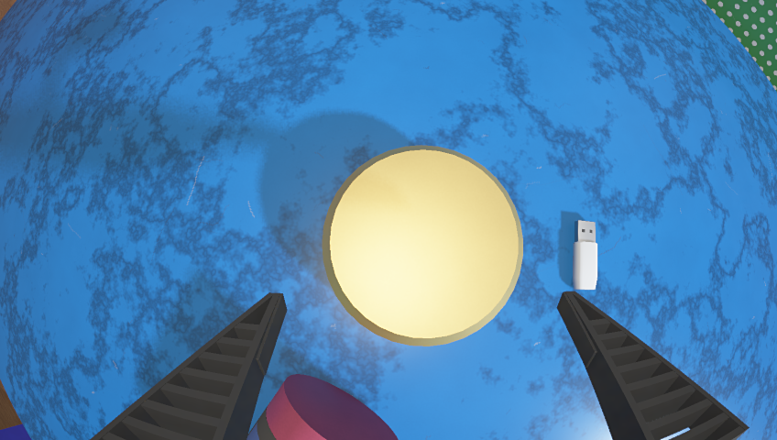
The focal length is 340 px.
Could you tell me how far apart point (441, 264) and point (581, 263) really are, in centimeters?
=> 8.6 centimeters
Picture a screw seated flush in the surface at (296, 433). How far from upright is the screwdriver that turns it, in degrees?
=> 26 deg
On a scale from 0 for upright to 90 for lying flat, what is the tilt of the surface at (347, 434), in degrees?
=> 0 deg
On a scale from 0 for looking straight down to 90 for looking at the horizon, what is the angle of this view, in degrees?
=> 11 deg
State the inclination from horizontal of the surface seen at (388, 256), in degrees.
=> 0 deg
